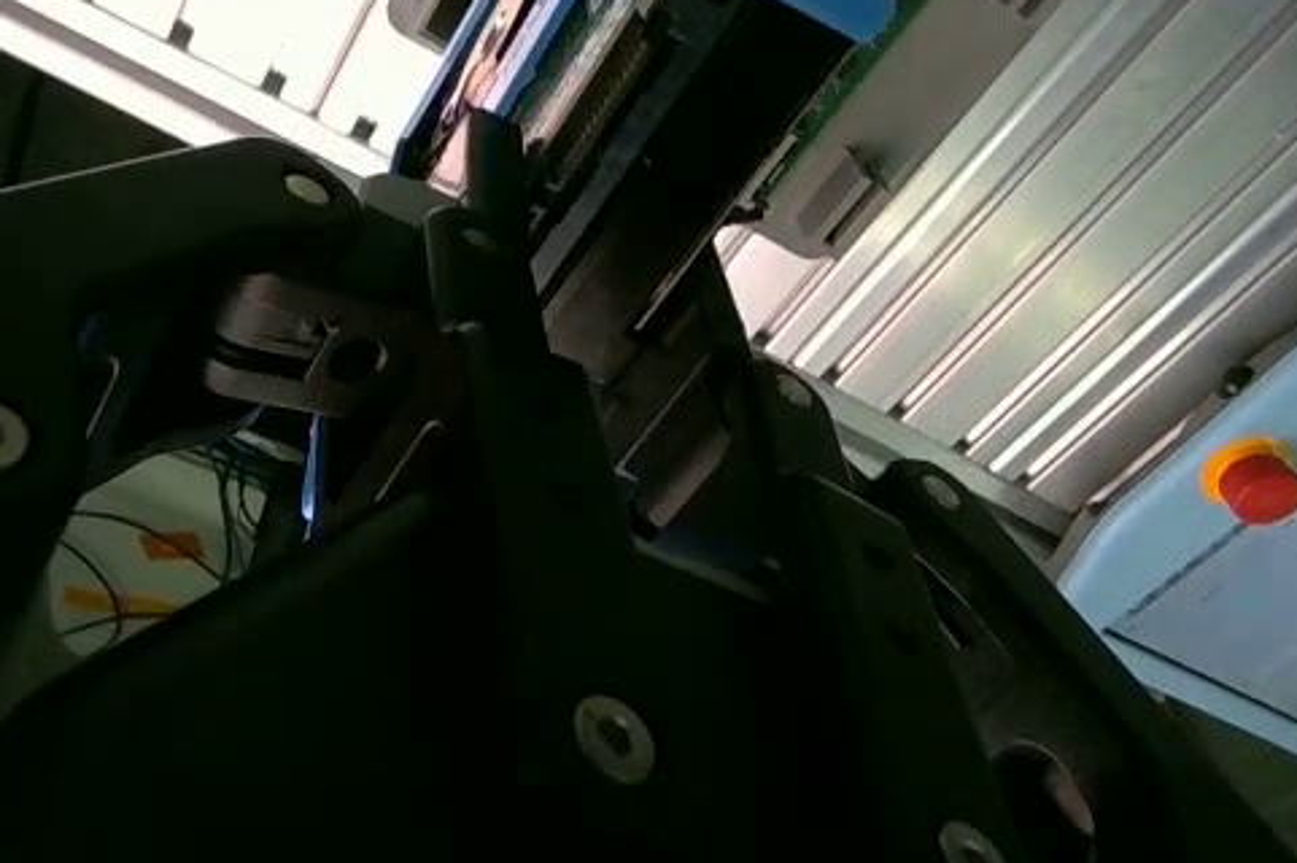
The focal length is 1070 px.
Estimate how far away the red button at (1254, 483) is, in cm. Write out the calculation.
Real size ≈ 3.0 cm
Endpoints: (1233, 462), (1287, 515)
Size in pixels = sqrt((1287 - 1233)^2 + (515 - 462)^2) = 76 px
Distance from the camera = focal length * real size / size in pixels = 1070 * 3.0 / 76 = 42.2 cm
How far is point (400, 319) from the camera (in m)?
0.110
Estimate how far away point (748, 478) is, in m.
0.114
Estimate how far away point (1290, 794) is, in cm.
183.4
